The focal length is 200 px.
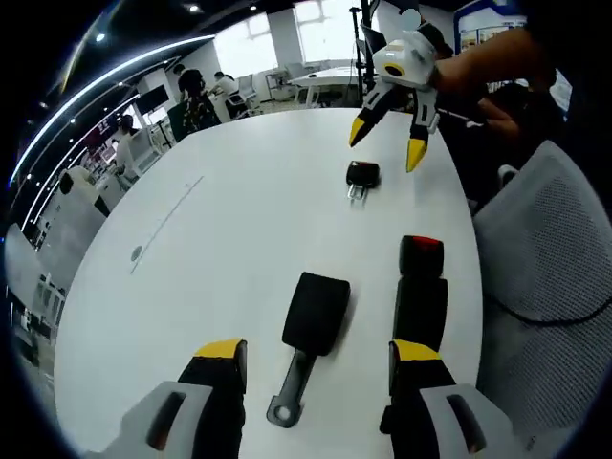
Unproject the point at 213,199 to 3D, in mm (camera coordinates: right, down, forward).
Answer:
(-198, -85, 355)

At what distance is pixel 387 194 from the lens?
290 mm

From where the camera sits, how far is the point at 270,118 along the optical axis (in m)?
0.641

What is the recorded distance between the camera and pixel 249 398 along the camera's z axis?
152 millimetres

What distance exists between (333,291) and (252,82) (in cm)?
496.5

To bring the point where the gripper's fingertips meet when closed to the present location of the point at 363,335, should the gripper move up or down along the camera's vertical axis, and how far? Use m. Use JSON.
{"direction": "down", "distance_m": 0.032}

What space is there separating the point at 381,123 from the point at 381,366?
0.557m

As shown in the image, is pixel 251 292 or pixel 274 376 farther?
pixel 251 292

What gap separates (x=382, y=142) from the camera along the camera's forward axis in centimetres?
39.8

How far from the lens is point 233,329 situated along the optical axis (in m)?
0.200

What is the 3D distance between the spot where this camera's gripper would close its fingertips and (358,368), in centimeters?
8.3

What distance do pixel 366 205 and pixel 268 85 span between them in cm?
463.9

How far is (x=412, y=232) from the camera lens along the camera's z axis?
9.51 inches

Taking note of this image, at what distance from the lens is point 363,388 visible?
0.486 ft

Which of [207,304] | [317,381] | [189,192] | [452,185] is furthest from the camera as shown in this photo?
[189,192]

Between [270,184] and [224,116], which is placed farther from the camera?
[224,116]

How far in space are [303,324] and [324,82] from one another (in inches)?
84.80

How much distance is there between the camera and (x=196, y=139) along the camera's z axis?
707 mm

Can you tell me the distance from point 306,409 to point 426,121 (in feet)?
1.198

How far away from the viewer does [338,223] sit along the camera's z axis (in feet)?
0.881

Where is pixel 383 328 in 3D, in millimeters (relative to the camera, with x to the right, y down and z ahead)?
(68, 85, 180)

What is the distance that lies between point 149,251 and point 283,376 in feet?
1.140

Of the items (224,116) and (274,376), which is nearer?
(274,376)

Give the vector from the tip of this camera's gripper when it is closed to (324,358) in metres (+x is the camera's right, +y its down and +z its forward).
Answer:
(0.006, 0.052, 0.057)

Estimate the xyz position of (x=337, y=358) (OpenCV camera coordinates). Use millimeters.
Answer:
(21, 110, 170)

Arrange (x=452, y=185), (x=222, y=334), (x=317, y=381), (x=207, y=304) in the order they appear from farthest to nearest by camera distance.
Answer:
(x=452, y=185) > (x=207, y=304) > (x=222, y=334) > (x=317, y=381)

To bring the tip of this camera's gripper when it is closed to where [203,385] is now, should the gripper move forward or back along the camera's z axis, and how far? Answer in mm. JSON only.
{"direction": "back", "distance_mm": 59}
